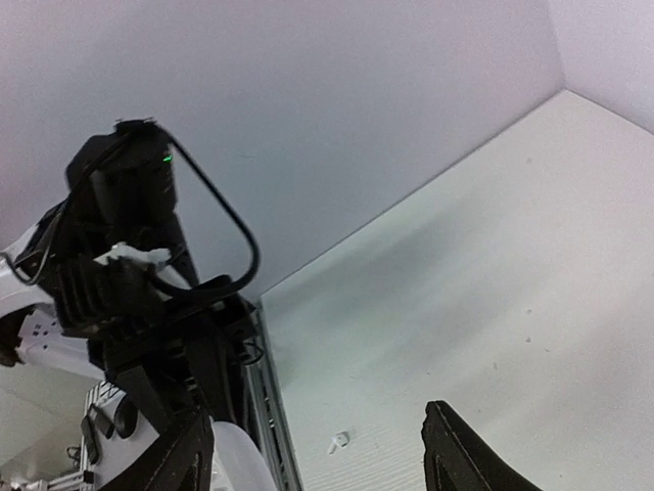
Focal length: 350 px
Input: Looking at this photo, is the point at [181, 470] farther from the camera than the point at [413, 235]?
Output: no
Input: Looking at this photo, is the point at [521, 170] farther from the camera than the point at [237, 88]?
Output: yes
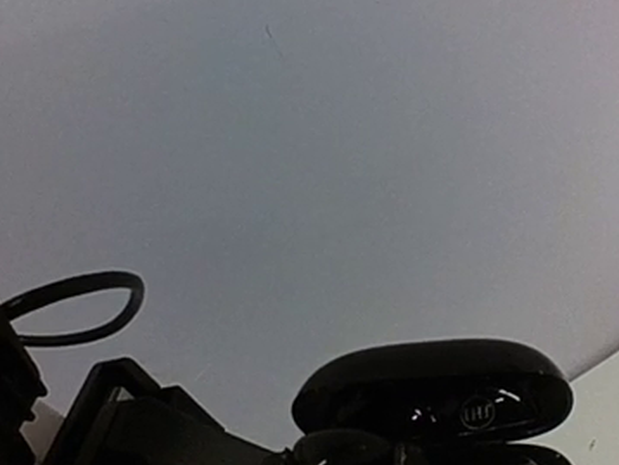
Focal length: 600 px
Input: Looking at this photo, is the point at [265, 355] farther from the camera than the point at [68, 170]?
Output: yes
Input: Looking at this photo, is the point at [448, 275] farther from the camera than the point at [472, 439]?
Output: yes
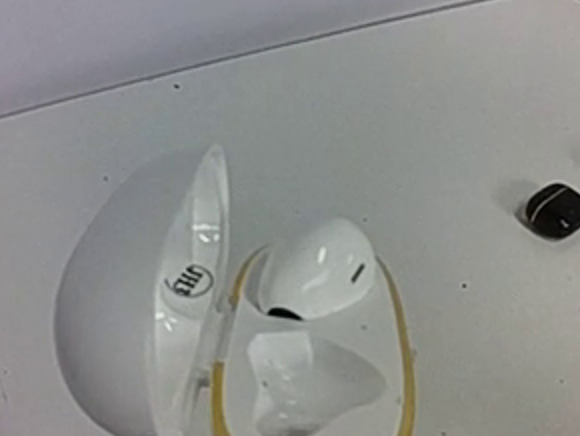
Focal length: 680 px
Input: Looking at this photo, is the point at [561, 35] farther from the camera than the point at [477, 387]?
Output: yes
Input: Looking at this photo, is the point at [303, 97] farther from the camera than the point at [75, 423]?
Output: yes
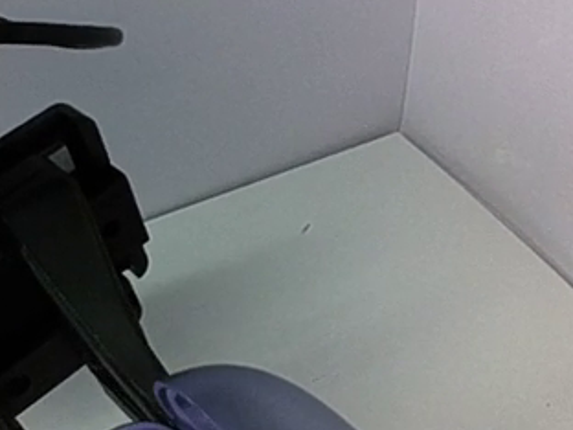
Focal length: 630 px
Input: Looking at this photo, is the point at [15, 109] farther from the camera than the point at [436, 282]?
Output: no
Input: Looking at this photo, is the point at [120, 107] farther from the camera than the point at [434, 118]?
Output: no
